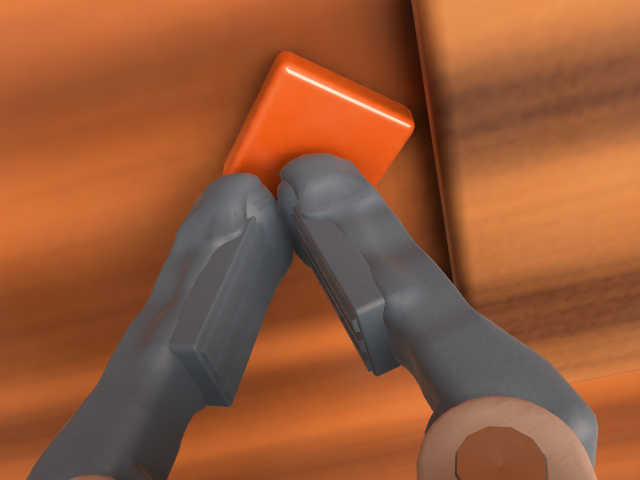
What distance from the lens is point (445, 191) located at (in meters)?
0.121

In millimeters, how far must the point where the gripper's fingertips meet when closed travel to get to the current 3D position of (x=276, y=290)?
33

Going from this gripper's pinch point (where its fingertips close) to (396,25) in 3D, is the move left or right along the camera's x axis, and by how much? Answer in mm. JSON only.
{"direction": "right", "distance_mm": 21}

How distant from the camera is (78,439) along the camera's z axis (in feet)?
0.268

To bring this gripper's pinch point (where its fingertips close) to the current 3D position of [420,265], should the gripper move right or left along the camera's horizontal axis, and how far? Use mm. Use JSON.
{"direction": "right", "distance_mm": 22}

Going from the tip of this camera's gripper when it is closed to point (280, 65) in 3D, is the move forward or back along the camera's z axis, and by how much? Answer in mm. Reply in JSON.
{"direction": "back", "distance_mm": 17}

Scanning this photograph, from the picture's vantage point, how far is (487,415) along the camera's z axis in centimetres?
6.8

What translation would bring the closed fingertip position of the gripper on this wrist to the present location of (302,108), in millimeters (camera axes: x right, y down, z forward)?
(4, -17, -13)

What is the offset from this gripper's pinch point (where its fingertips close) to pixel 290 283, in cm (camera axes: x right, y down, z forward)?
(0.0, 1.8, 2.6)

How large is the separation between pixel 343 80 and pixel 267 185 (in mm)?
25

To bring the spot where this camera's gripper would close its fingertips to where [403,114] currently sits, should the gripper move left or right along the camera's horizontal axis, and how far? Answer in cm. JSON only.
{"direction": "right", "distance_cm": 2.3}

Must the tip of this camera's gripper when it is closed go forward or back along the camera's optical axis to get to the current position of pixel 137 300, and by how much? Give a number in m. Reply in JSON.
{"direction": "forward", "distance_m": 0.026}

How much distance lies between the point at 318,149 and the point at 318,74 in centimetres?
1.4

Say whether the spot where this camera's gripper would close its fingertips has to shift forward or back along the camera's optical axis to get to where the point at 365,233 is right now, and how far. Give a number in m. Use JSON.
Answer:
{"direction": "back", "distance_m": 0.025}

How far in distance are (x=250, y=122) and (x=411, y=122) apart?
1.19 inches

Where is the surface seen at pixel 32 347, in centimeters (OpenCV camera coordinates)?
(-7.5, 2.8, 15.7)

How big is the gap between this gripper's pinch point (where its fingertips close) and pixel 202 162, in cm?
2.0

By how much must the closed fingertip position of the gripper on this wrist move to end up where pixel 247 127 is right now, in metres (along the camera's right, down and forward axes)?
(-0.006, -0.014, -0.010)

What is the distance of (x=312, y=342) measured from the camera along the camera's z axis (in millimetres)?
163

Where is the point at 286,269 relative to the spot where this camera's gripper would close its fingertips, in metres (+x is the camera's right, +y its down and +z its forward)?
(0.000, 0.013, -0.003)
